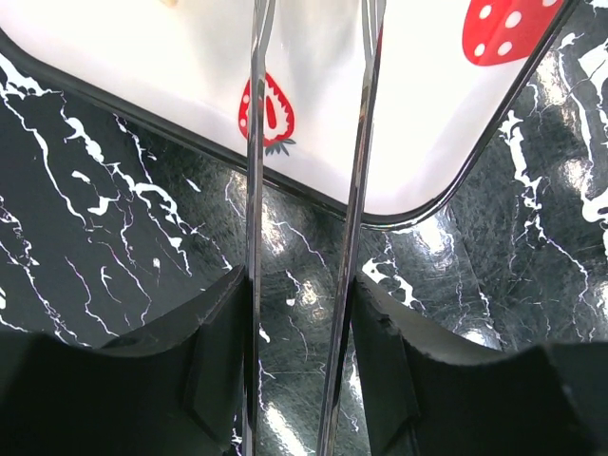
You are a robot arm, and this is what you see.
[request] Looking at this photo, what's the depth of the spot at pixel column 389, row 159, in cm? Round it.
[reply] 20 centimeters from the camera.
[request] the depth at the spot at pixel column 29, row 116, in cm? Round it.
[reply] 21 centimeters from the camera.
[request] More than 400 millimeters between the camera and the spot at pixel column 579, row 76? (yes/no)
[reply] No
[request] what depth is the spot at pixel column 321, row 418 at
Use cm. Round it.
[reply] Estimated at 27 centimeters.
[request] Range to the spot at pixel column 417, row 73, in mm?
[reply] Maybe 186 millimeters.
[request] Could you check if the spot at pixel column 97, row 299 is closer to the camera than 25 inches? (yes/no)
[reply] Yes
